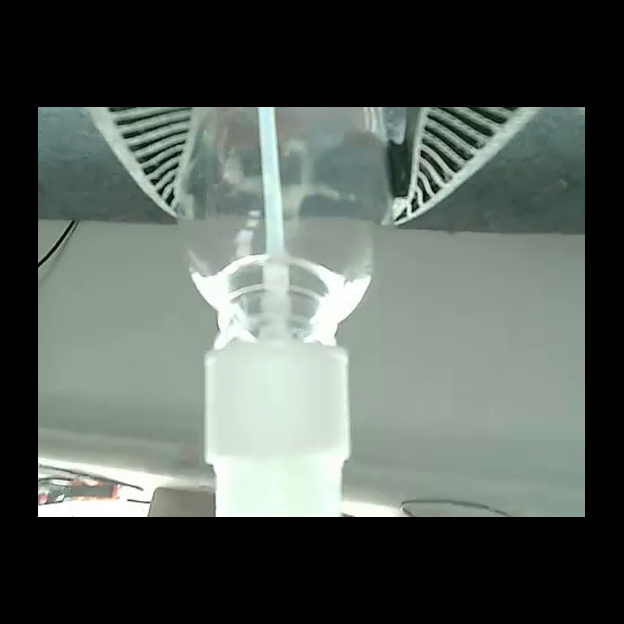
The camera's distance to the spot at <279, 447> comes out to 71 mm.
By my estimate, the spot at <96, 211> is 568 mm from the camera.
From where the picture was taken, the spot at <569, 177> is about 429 mm away.
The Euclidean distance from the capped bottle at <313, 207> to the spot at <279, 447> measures 46 mm.
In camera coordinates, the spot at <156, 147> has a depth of 97 mm.
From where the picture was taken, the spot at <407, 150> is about 101 mm away.
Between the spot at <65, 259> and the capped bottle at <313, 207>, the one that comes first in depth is the capped bottle at <313, 207>.
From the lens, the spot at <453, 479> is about 382 mm away.
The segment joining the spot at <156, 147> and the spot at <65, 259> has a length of 534 mm.
